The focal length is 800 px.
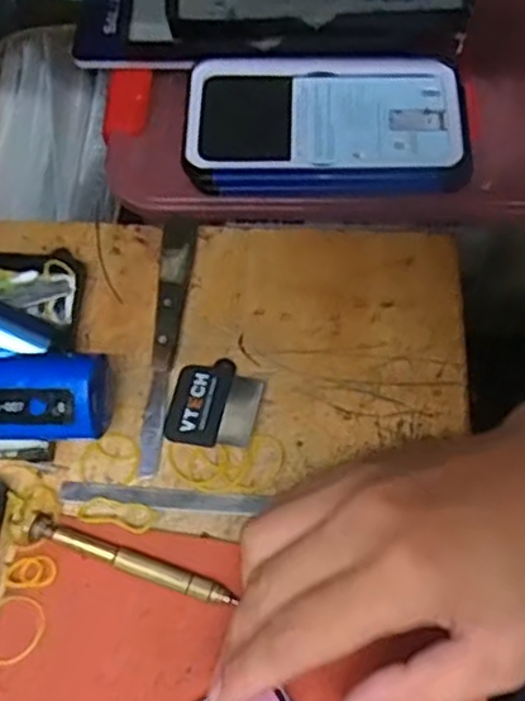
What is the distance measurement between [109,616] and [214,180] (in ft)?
0.804

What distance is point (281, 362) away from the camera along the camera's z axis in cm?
38.9

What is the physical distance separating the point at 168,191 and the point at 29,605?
0.812 feet

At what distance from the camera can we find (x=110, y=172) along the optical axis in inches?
18.95

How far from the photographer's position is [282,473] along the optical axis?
0.364m

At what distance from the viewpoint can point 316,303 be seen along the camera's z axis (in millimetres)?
402

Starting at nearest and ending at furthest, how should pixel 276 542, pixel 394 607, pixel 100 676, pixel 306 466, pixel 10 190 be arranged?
pixel 394 607 → pixel 276 542 → pixel 100 676 → pixel 306 466 → pixel 10 190

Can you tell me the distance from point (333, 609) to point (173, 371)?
160mm

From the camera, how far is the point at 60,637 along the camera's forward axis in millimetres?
330

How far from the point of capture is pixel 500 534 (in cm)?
26.7

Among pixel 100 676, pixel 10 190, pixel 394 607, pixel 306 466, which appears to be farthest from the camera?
pixel 10 190

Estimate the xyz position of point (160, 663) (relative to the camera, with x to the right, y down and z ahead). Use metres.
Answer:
(-0.042, 0.129, 0.325)

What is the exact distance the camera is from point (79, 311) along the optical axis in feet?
1.327

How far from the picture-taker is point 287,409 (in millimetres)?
378

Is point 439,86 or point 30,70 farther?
point 30,70

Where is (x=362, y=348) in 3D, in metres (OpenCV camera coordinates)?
(0.049, -0.001, 0.390)

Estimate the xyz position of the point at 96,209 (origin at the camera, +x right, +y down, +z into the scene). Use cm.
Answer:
(-11.0, -9.4, 53.9)

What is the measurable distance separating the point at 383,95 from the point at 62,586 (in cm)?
32.7

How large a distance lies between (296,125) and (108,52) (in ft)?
0.418

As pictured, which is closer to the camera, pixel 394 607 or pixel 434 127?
pixel 394 607

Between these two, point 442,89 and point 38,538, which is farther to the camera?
point 442,89

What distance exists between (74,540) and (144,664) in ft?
0.195

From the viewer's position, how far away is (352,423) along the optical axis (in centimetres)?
37.2
